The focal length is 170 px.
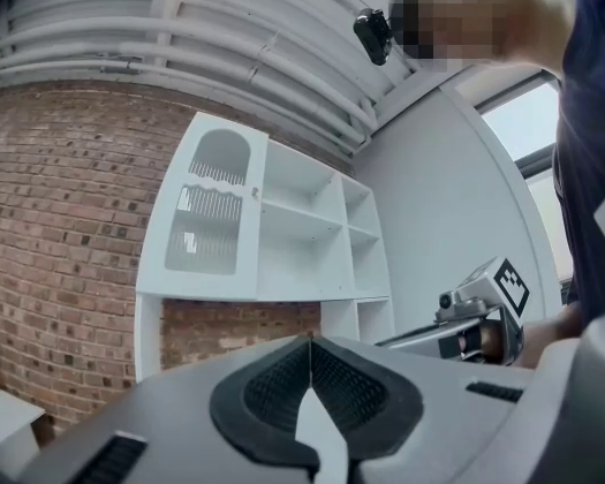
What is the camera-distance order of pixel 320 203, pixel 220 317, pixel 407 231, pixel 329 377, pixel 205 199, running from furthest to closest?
pixel 407 231 → pixel 320 203 → pixel 220 317 → pixel 205 199 → pixel 329 377

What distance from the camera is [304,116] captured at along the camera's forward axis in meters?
1.19

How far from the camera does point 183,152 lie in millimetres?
460

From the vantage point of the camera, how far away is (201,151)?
0.50 m

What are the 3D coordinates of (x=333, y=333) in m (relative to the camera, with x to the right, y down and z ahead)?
(0.140, 0.417, 0.722)

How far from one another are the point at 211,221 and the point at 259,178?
0.23m

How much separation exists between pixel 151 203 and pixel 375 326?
1.24 m

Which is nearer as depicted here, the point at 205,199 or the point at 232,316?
the point at 205,199

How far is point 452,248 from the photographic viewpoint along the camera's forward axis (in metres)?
0.82

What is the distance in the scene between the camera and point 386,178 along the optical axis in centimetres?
131.4

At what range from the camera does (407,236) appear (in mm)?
1089

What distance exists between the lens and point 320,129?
1269 millimetres

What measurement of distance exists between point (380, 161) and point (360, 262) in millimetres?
981

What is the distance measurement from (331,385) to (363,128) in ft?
5.85

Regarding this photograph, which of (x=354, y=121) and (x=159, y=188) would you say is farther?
(x=354, y=121)

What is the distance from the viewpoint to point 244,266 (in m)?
0.46

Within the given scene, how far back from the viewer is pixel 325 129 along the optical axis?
1.29 meters

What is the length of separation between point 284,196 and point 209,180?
51.0cm

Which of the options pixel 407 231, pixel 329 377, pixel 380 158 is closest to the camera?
pixel 329 377

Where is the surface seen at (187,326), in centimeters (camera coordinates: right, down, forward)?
(-45.8, 32.7, 57.4)

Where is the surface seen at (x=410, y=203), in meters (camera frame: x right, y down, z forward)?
(0.765, -0.284, 1.105)

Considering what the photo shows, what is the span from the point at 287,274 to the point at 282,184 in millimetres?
504

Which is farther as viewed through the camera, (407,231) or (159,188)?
(407,231)
